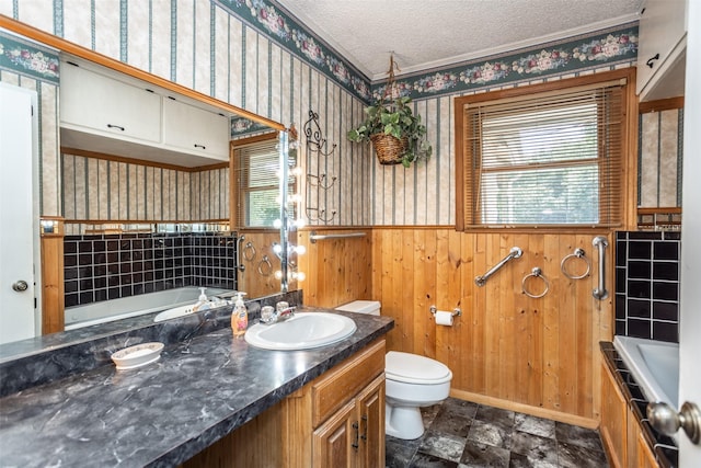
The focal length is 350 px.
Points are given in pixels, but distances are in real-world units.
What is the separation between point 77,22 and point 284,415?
4.87 ft

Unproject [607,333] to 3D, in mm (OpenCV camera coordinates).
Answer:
(1613, 626, 2223)

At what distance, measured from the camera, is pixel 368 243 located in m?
2.94

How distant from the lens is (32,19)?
3.47 feet

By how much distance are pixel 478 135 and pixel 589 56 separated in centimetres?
79

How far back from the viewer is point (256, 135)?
73.0 inches

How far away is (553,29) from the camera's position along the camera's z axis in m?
2.22

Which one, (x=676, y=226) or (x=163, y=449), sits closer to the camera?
(x=163, y=449)

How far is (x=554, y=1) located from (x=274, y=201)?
1897 mm

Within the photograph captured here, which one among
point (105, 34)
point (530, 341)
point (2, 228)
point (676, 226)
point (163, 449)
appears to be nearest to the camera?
point (163, 449)

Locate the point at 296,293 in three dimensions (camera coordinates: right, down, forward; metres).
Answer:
(-0.33, 0.36, 2.13)

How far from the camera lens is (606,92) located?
7.25 ft

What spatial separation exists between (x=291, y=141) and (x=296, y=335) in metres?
1.10

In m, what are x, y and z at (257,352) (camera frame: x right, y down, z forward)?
(-0.35, 0.44, 1.33)

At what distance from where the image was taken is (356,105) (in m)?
2.79

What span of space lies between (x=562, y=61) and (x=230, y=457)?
2.88 metres

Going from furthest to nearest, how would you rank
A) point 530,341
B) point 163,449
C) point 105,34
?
point 530,341, point 105,34, point 163,449

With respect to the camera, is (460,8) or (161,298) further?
(460,8)

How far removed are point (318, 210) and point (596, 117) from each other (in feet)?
6.12

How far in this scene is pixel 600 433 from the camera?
85.6 inches

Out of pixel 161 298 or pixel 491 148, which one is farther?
pixel 491 148

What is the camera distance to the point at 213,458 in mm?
1434

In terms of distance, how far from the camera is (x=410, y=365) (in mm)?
2193
